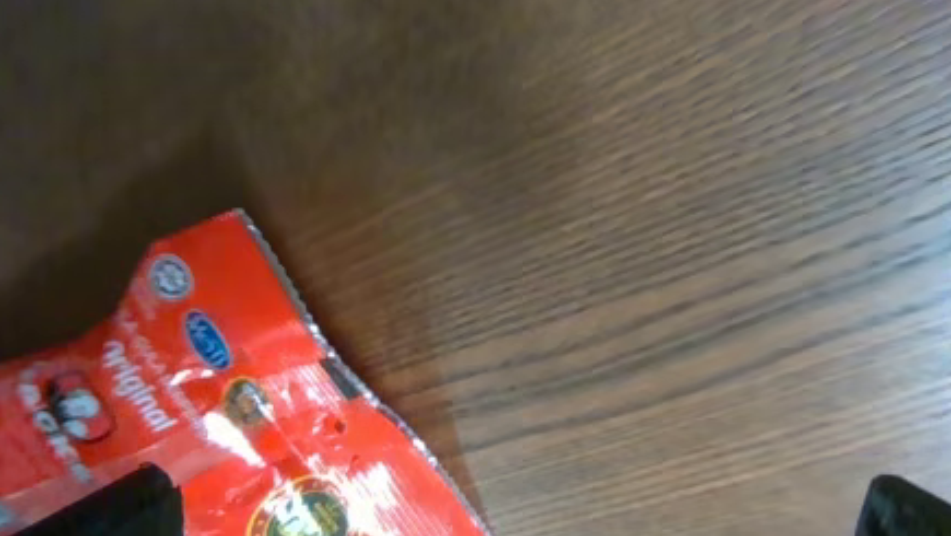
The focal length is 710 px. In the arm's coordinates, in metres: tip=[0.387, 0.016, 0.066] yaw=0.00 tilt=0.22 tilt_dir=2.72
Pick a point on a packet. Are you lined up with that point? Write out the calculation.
Packet: pixel (204, 386)
Spot straight below the gripper: (582, 293)
Offset right in the picture ≈ -0.084 m
Offset up in the picture ≈ -0.020 m
Picture right, in the arm's axes = (cos(yaw), sin(yaw)) = (cos(0.00), sin(0.00)) = (1.000, 0.000)
Picture up, in the arm's axes = (-sin(yaw), cos(yaw)) = (0.000, 1.000)
Move = offset right × picture right + offset up × picture up = -0.084 × (1.000, 0.000) + (-0.020) × (0.000, 1.000) = (-0.084, -0.020) m
Goal = tip + move = (0.387, 0.016) + (-0.084, -0.020) = (0.303, -0.004) m
Distance to move = √((-0.084)² + (-0.020)²) = 0.086 m
Lined up (within 0.02 m)? 0.086 ≥ 0.02, so no
